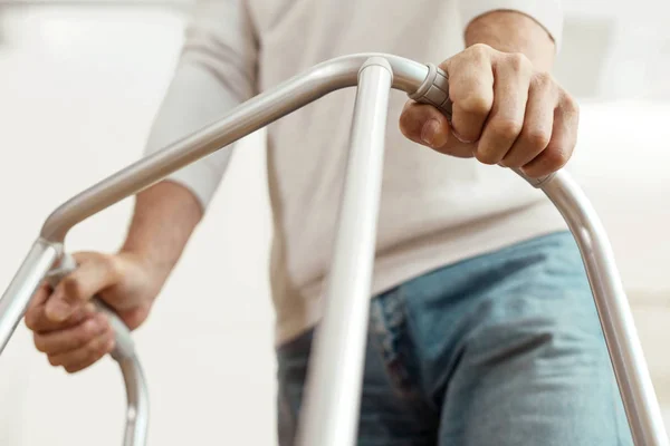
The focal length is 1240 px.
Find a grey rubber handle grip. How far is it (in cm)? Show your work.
Pixel: (446, 105)
Edge pixels: (423, 80), (543, 185)
Size in the image = sqrt((543 - 423)^2 + (185 - 80)^2) = 159 px
Real size ≈ 10.5 cm
Depth = focal length * real size / size in the image = 1240 * 10.5 / 159 = 81.9 cm
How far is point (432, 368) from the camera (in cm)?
100.4
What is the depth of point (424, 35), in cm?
109.0
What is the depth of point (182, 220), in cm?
117.5
